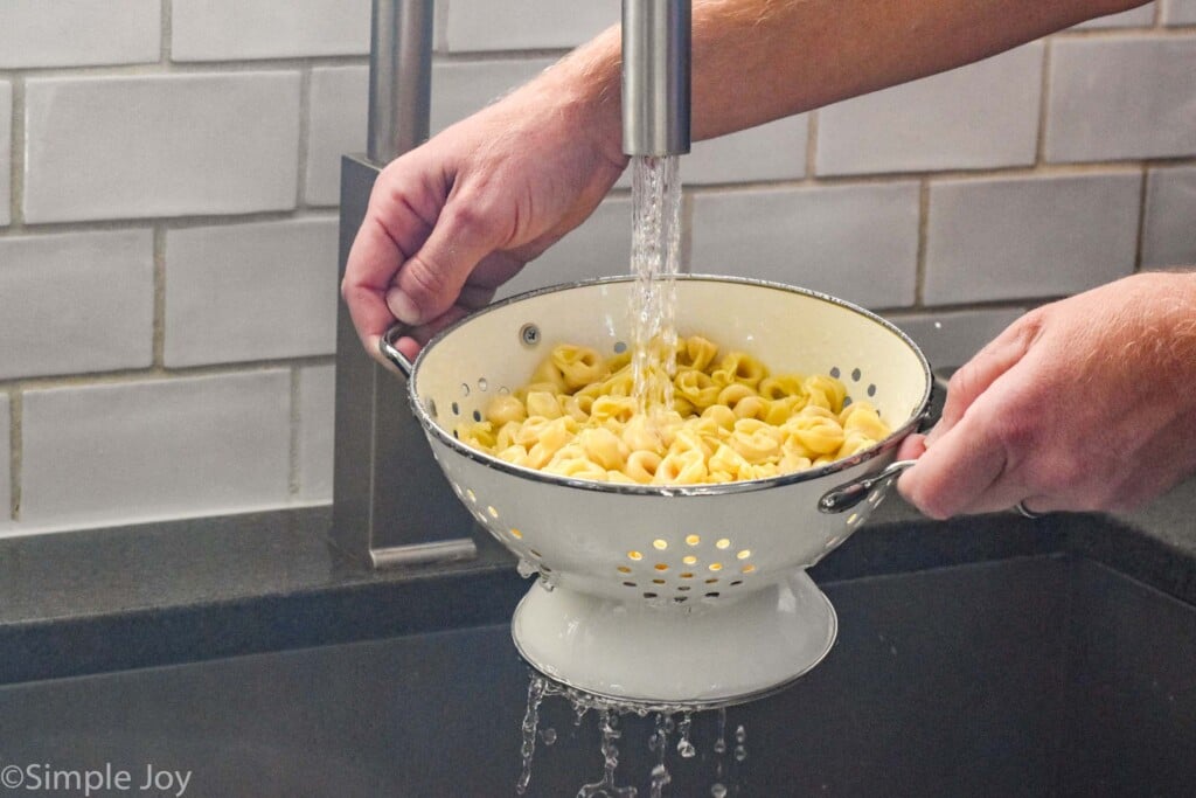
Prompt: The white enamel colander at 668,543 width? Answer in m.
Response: approx. 0.208 m

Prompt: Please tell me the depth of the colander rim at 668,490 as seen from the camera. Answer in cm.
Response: approx. 99.0 cm

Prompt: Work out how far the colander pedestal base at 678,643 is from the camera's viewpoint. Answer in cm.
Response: approx. 109.7 cm

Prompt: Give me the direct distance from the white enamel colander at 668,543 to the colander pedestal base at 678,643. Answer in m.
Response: approx. 0.099 m

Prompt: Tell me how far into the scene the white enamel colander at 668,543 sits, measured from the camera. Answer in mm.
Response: approx. 1014 mm

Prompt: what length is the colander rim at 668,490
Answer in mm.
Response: approx. 231 mm

